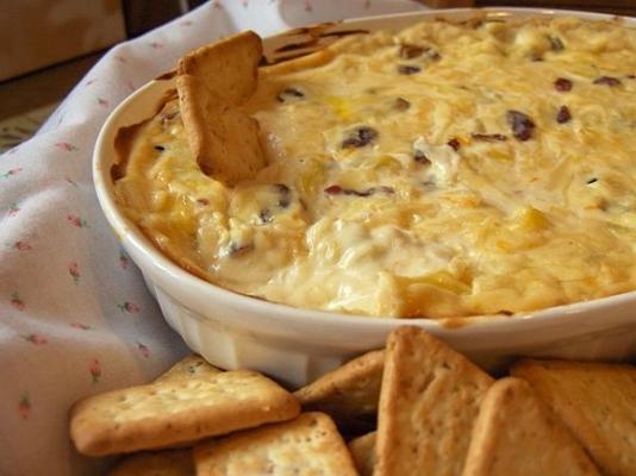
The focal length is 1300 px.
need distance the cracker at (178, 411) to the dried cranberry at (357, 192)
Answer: Close to 10.1 cm.
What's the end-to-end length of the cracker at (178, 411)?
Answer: It's about 5.8 cm long.
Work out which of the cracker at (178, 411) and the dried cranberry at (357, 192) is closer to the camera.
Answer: It's the cracker.
